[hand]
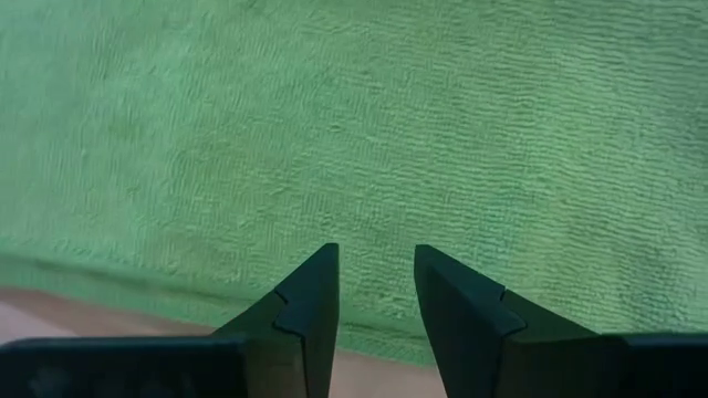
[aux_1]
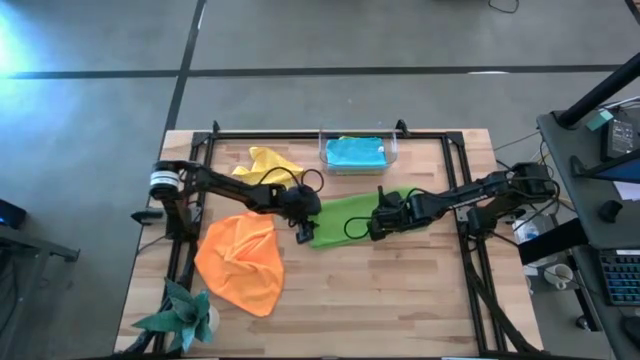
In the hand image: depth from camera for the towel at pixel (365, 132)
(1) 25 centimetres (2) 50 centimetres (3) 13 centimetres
3
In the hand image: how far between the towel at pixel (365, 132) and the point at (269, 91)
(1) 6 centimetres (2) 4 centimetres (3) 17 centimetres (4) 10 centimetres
2
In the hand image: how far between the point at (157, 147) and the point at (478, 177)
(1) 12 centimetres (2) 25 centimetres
1
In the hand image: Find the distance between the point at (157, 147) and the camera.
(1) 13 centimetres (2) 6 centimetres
1
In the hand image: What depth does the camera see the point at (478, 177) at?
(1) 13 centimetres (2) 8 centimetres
1
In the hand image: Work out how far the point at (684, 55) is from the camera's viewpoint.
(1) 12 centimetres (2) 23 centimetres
1
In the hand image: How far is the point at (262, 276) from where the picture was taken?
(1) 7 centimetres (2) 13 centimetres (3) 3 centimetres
2
